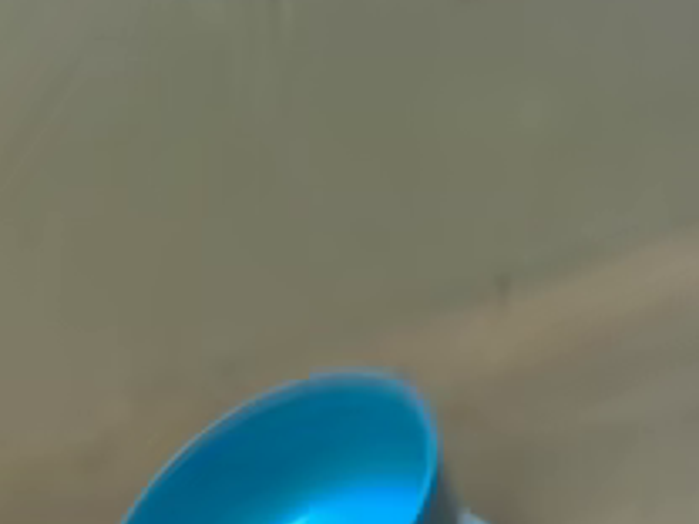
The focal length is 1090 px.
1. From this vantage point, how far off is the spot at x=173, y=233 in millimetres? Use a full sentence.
The camera sees the spot at x=173, y=233 at a depth of 746 mm.
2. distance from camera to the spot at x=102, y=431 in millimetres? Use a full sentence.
The spot at x=102, y=431 lies at roughly 823 mm from the camera.
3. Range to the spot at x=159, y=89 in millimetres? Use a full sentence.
Along the camera's viewing axis, the spot at x=159, y=89 is 683 mm out.
